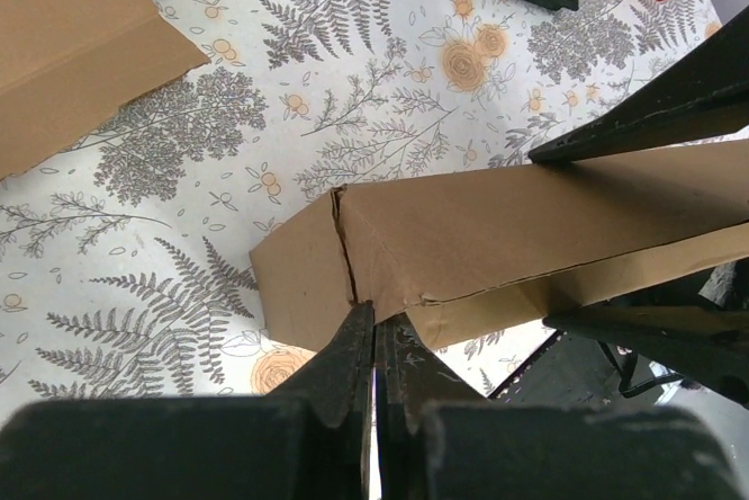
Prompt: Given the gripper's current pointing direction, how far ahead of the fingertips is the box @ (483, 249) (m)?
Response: 0.010 metres

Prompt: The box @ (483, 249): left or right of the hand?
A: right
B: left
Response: A

